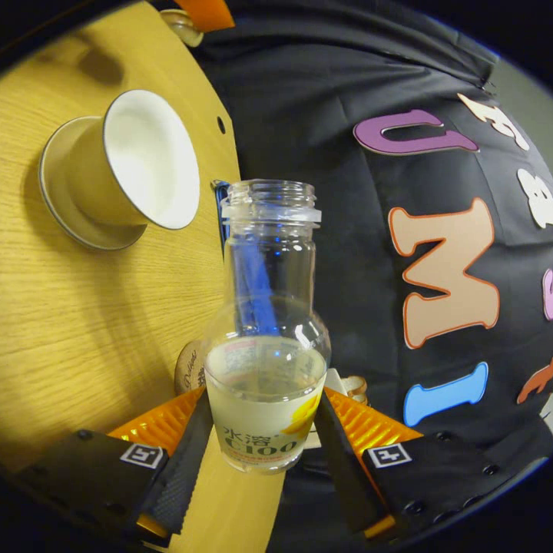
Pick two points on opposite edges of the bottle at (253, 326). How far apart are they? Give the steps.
Actual size ≈ 5.2 cm
Endpoints: (207, 326), (324, 326)
Apparent size = 324 - 207 = 117 px
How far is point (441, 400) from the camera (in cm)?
45.6
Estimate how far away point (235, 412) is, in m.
0.098
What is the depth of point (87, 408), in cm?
9.5
